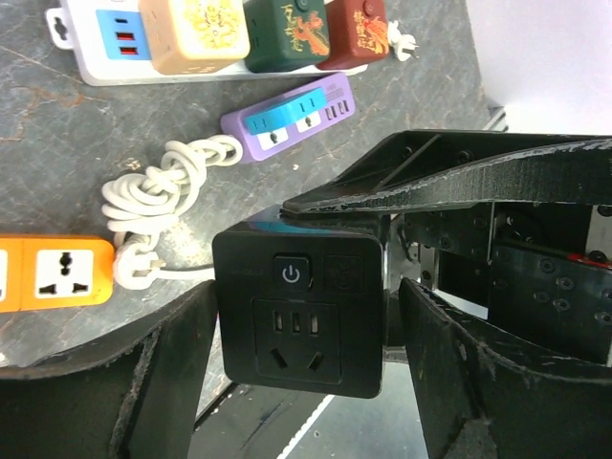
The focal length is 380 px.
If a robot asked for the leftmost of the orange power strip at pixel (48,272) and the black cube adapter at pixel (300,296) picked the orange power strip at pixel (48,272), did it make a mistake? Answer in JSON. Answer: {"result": "no"}
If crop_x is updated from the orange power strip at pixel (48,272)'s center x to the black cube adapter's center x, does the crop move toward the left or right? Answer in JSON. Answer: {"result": "right"}
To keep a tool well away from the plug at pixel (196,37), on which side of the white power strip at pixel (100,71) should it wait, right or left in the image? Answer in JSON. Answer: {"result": "left"}
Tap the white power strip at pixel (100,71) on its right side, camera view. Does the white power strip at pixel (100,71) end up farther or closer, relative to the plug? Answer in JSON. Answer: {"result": "farther"}
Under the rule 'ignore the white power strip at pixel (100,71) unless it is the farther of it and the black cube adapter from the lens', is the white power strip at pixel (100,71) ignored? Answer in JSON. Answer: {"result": "no"}
